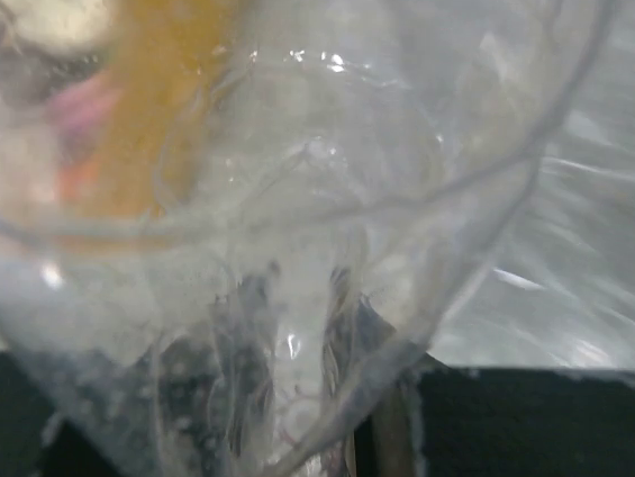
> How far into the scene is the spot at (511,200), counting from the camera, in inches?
About 11.2 in
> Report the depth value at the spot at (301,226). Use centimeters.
About 30.8 cm
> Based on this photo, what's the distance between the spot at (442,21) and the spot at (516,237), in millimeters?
About 161 mm
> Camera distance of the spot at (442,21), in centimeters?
About 30.6 cm
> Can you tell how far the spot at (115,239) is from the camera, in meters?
About 0.335 m
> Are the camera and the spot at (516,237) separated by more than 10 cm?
Yes
